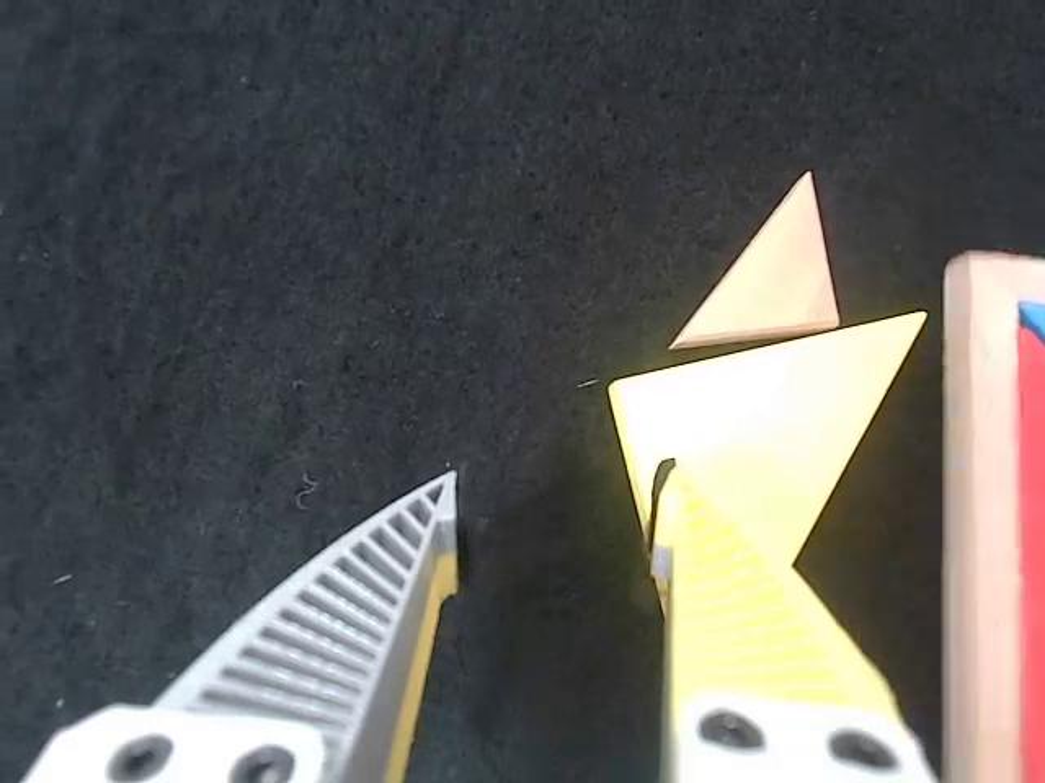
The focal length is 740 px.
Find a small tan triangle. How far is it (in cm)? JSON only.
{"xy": [776, 278], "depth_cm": 16.0}
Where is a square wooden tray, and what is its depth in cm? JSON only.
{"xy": [980, 491], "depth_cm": 15.2}
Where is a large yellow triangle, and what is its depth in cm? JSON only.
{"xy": [768, 416], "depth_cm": 14.9}
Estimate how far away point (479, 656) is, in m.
0.15
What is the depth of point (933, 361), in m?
0.16
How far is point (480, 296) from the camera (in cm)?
15.7
